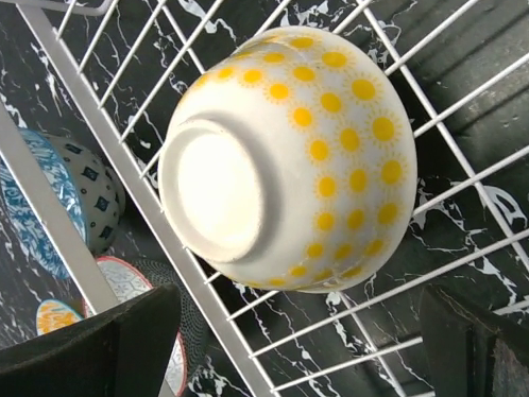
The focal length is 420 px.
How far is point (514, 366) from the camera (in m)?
0.082
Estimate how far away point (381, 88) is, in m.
0.158
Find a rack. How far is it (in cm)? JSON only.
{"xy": [70, 66], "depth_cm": 25.8}
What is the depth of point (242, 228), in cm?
15.1
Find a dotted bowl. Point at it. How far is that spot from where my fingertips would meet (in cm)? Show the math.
Where the fingertips would meet: pixel (299, 291), depth ≈ 14.9 cm
Dotted bowl: pixel (287, 164), depth ≈ 14.1 cm
Forward = object depth - fingertip depth = 14.1 - 14.9 = -0.8 cm
Right of the fingertips ≈ -0.4 cm
Down from the fingertips ≈ -4.4 cm
Total distance = sqrt(forward^2 + right^2 + down^2) = sqrt((-0.8)^2 + (-0.4)^2 + (-4.4)^2) = 4.5 cm
